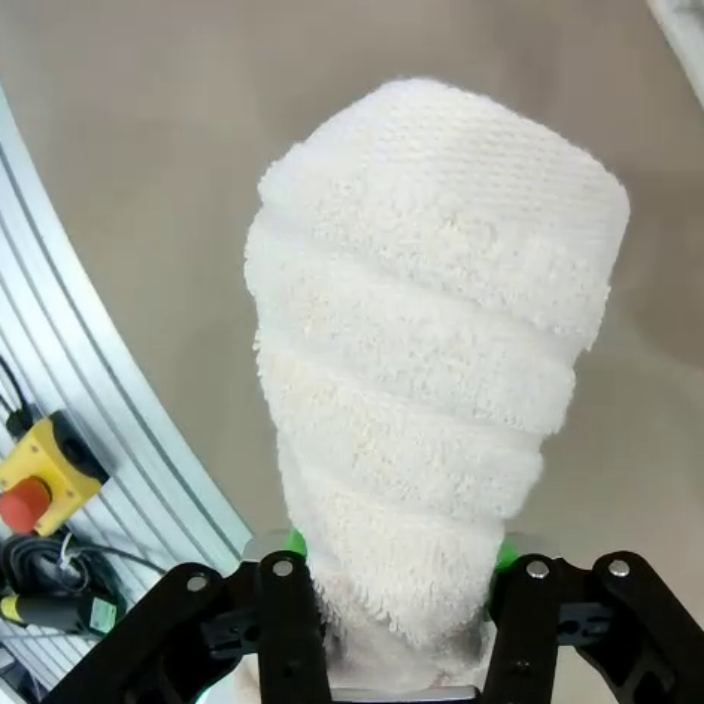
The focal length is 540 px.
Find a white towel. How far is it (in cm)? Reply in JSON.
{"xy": [434, 239], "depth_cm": 8.8}
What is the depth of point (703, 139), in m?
0.226
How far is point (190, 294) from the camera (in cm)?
24.8
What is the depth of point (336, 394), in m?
0.098
